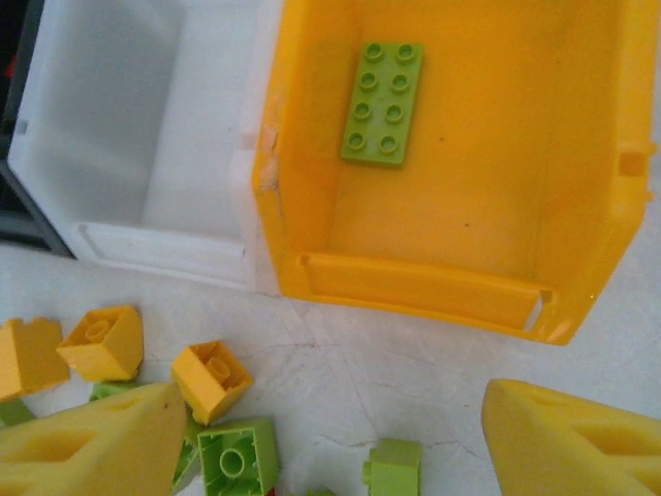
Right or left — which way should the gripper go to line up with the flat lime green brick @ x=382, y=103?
Right

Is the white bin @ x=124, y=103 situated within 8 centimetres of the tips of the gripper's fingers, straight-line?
No

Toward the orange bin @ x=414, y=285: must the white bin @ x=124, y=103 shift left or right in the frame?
Right

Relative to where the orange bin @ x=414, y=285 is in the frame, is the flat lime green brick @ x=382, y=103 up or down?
Up

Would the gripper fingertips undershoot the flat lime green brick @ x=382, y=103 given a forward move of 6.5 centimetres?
Yes

